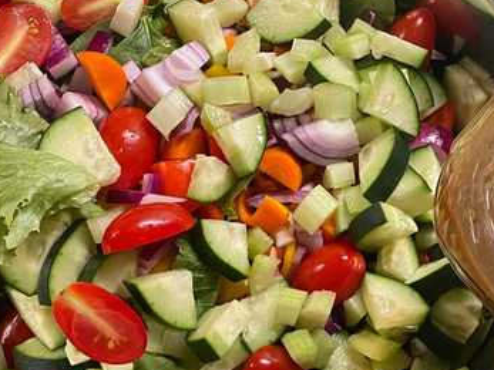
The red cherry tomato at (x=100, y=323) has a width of 19 mm.
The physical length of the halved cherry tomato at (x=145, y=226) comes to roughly 27 mm.
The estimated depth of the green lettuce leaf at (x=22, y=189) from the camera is 462 mm.
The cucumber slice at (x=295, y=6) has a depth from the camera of 520 mm.
